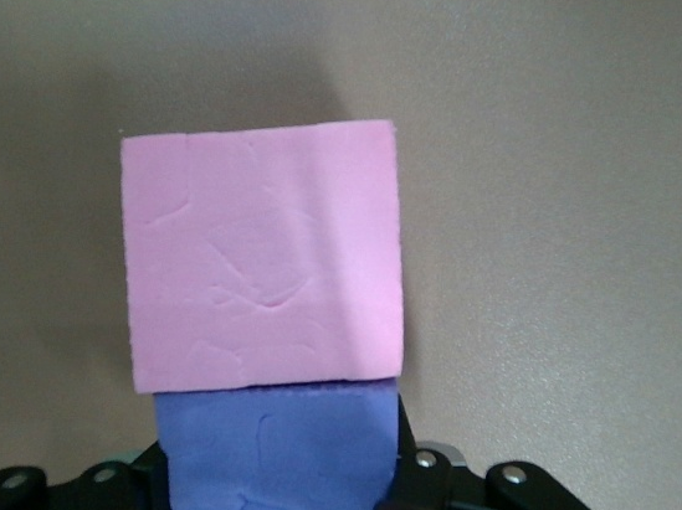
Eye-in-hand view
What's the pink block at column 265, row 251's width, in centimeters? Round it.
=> 6 centimeters
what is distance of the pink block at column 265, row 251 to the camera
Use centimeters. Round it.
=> The camera is 11 centimeters from the pink block at column 265, row 251.
